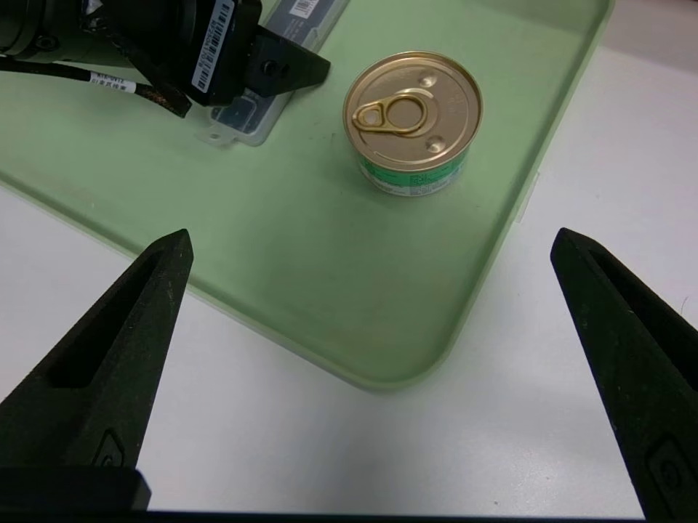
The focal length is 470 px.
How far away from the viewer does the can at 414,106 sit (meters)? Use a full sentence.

Looking through the camera, the can at 414,106 is about 0.230 m away.

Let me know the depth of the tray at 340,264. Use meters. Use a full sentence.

The tray at 340,264 appears at a camera distance of 0.251 m.

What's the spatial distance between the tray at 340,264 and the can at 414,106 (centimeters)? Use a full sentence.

Between the tray at 340,264 and the can at 414,106, the distance is 8.7 cm.

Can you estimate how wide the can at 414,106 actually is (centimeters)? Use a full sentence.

For the can at 414,106, the width is 6.4 cm.

